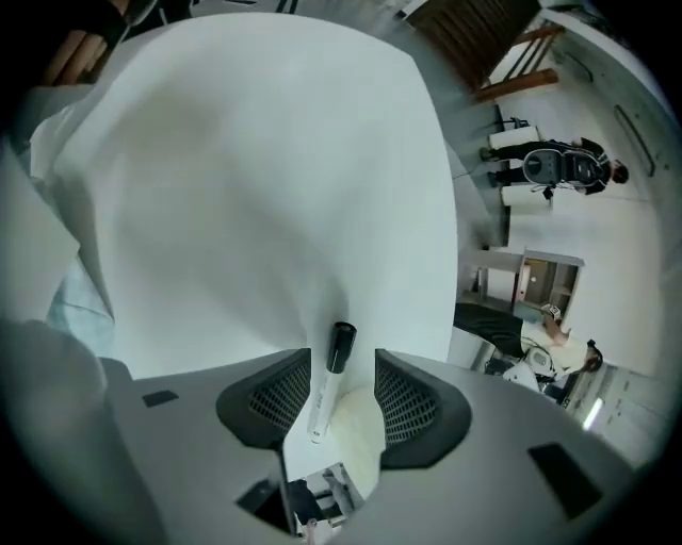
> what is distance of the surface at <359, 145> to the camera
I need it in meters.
Its depth is about 0.102 m.
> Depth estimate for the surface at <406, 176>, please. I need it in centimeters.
That's 12.5 cm.
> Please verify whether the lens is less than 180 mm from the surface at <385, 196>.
Yes
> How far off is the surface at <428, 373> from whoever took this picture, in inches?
Somewhere near 2.6 in.
